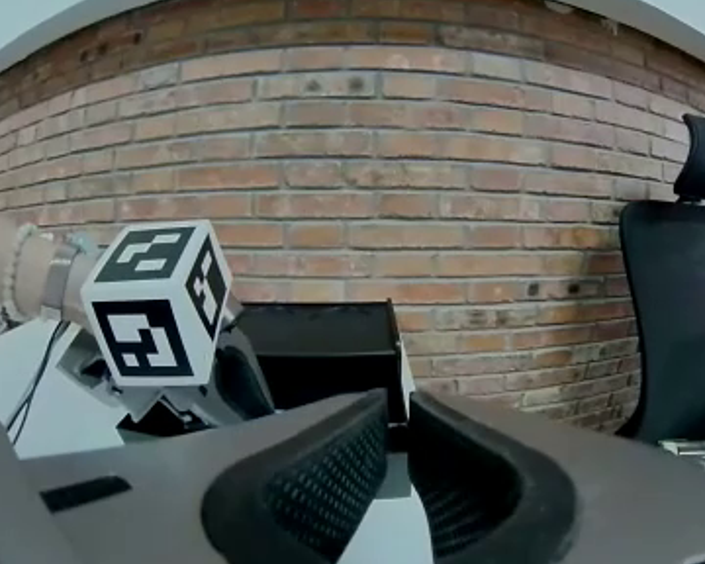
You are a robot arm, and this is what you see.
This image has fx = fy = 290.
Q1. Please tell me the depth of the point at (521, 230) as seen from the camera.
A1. Around 0.556m.

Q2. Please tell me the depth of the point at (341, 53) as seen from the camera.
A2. Around 0.488m.

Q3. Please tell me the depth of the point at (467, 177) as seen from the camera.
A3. Around 0.536m.

